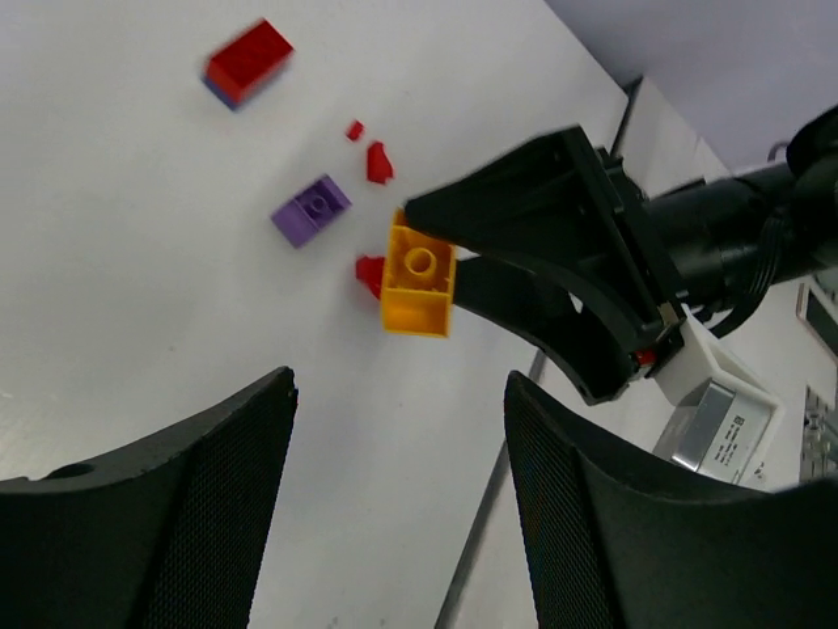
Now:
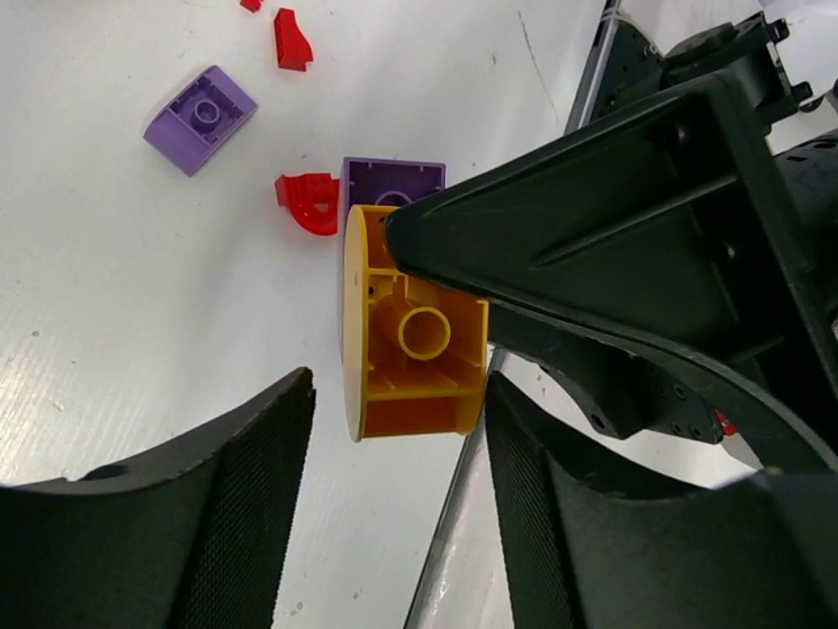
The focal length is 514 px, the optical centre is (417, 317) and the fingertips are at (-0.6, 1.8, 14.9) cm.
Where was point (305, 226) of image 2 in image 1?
[375, 294]
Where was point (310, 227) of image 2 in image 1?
[378, 295]
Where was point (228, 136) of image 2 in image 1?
[330, 223]
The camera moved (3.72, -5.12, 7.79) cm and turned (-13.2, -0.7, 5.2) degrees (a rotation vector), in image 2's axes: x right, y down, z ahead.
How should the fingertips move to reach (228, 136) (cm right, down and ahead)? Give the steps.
In image 1: (330, 223)
Lens distortion: small
Without the rotation = (330, 223) rotated by (13.2, 0.7, -5.2) degrees = (316, 102)
Shift in x = 316 - 228 = 88 px
Pixels from centre = 316 - 417 = -101 px
Depth = (focal length × move right - pixels from centre × move ahead) / shift = (514 × 3.72 - (-101) × 7.79) / 88 = (1912.08 - (-786.79)) / 88 = 2698.87 / 88 = 30.7 cm
Right of the camera = (x - centre x) × depth / focal length = (228 - 417) × 30.7 / 514 = -11.3 cm
Down from the camera = (y - centre y) × depth / focal length = (136 - 317) × 30.7 / 514 = -10.8 cm
Offset = (right, down, depth) - fingertips = (-11.3, -10.8, 30.7) - (-0.6, 1.8, 14.9) = (-10.7, -12.6, 15.8) cm
Between the fingers? no
